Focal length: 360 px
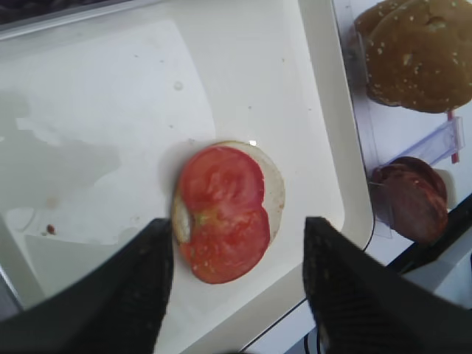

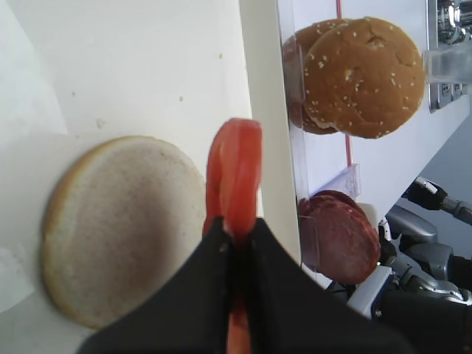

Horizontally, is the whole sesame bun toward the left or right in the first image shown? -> Right.
